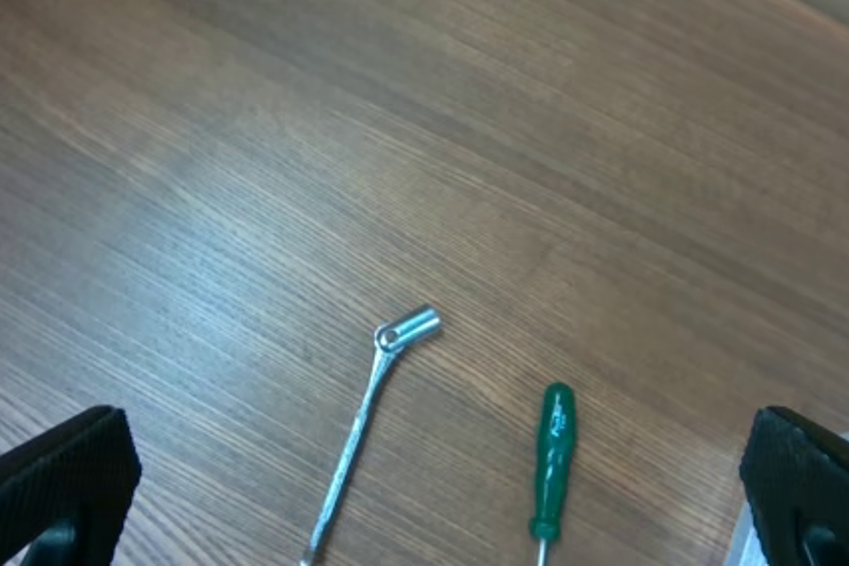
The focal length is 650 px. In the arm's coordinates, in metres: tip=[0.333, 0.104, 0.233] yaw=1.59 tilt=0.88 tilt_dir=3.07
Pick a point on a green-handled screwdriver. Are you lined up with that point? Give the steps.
Green-handled screwdriver: at (557, 433)
Going straight down, the gripper lands at: (386, 476)
Error right in the image ~ 0.084 m
Error up in the image ~ 0.021 m
Image right, in the arm's axes = (cos(yaw), sin(yaw)) = (cos(1.59), sin(1.59)) = (-0.019, 1.000)
Image up, in the arm's axes = (-sin(yaw), cos(yaw)) = (-1.000, -0.019)
Move = error right * image right + error up * image up = 0.084 * (-0.019, 1.000) + 0.021 * (-1.000, -0.019) = (-0.023, 0.084) m
New position = tip + move = (0.333, 0.104) + (-0.023, 0.084) = (0.310, 0.188) m
Distance to move = sqrt((-0.023)**2 + 0.084**2) = 0.087 m
Lined up (within 0.02 m)? 0.087 >= 0.02, so no
